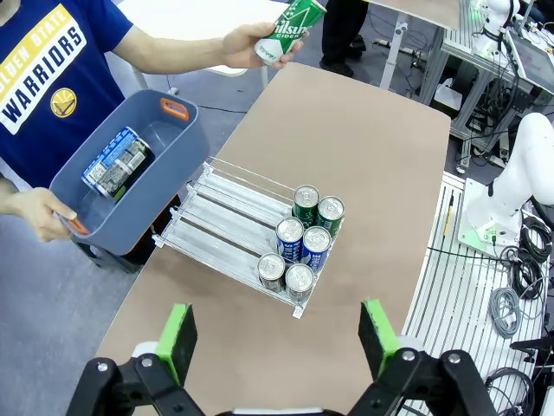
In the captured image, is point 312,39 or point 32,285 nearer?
point 32,285

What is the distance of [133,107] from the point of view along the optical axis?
1.802 ft

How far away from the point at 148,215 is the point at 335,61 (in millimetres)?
2126

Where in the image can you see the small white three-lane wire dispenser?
(222,227)

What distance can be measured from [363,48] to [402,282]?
2356 millimetres

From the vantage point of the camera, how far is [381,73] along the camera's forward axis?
2315 mm

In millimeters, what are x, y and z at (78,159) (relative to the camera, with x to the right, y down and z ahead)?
(-365, -91, 485)

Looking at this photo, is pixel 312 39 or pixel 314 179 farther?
pixel 312 39

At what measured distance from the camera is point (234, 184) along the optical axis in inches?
30.67

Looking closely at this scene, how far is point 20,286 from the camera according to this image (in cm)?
152.8

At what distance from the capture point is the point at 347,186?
774mm

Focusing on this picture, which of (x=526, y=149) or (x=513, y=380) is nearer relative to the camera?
(x=526, y=149)

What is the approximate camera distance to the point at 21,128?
430 millimetres

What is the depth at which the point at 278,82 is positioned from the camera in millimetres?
965

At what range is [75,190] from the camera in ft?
1.646

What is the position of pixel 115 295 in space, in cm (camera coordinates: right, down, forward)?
(-90.4, 47.9, 152.9)

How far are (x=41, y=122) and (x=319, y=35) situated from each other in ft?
8.965

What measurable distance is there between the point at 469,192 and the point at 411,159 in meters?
0.288
